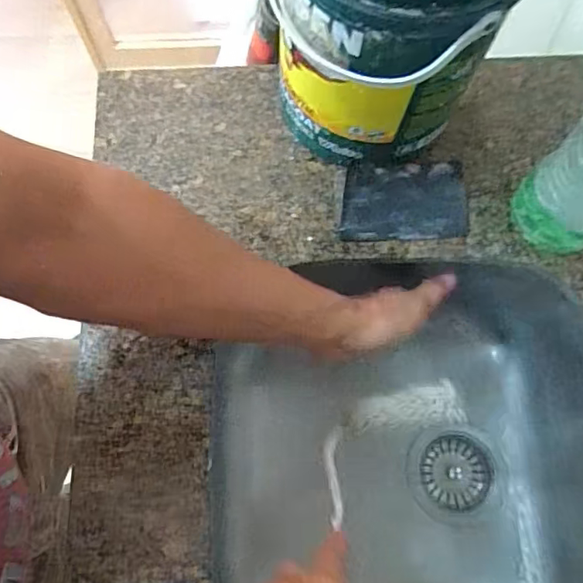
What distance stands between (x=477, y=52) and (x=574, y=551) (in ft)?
1.46

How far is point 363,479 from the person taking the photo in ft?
2.02

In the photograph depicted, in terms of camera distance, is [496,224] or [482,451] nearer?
[496,224]

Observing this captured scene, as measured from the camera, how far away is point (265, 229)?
0.49 meters

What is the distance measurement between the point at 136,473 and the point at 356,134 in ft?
1.07

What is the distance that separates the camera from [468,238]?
1.597 ft

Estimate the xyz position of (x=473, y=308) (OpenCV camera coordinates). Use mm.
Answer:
(210, 19, 653)

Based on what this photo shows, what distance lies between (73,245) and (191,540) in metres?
0.24

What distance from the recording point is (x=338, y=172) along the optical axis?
0.50 metres

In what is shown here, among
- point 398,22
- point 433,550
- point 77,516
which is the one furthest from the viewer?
point 433,550

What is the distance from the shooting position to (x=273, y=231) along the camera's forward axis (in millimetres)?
486

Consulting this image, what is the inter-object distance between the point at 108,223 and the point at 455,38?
9.40 inches

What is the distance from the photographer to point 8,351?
616mm

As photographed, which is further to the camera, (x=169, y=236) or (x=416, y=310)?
(x=416, y=310)

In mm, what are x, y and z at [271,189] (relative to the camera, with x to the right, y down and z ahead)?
(-19, -93, 495)

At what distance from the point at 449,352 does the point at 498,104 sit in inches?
11.65

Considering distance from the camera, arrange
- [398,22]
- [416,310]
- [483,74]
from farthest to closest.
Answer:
[483,74], [416,310], [398,22]

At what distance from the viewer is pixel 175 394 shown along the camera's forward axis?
0.45 m

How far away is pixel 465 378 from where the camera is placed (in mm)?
674

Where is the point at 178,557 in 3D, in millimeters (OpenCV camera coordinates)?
(-86, 200, 414)

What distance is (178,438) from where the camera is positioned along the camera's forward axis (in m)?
0.44

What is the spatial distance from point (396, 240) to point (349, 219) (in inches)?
1.75

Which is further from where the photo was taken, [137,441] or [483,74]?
[483,74]
